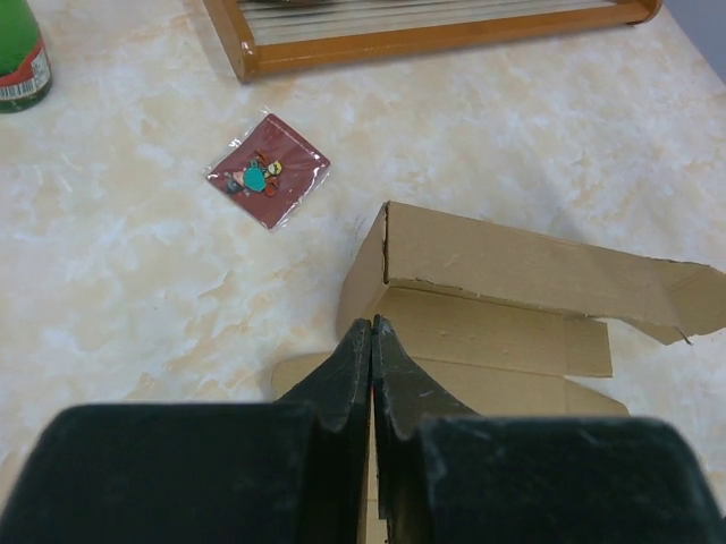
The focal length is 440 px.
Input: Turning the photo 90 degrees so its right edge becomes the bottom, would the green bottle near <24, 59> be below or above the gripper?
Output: above
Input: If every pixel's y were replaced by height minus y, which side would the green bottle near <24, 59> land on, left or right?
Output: left
